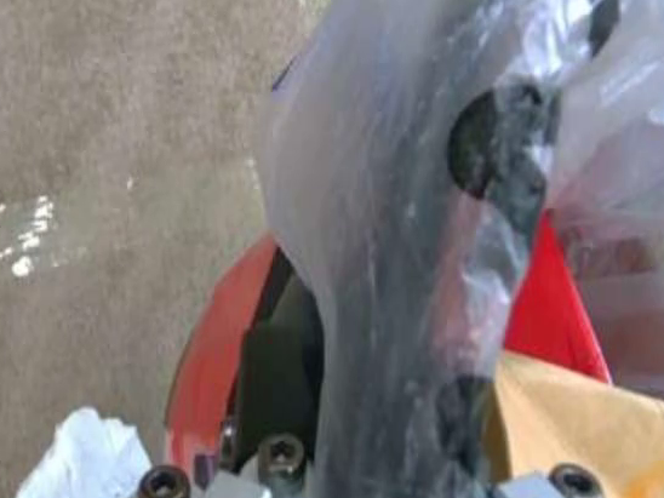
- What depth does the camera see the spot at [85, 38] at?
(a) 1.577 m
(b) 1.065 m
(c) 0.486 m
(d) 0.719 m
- c
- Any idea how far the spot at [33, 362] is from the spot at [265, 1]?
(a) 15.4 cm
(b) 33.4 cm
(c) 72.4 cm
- b
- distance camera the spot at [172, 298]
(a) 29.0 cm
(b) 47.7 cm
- b
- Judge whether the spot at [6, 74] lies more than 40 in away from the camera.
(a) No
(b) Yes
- a
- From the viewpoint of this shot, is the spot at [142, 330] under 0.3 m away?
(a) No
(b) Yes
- a
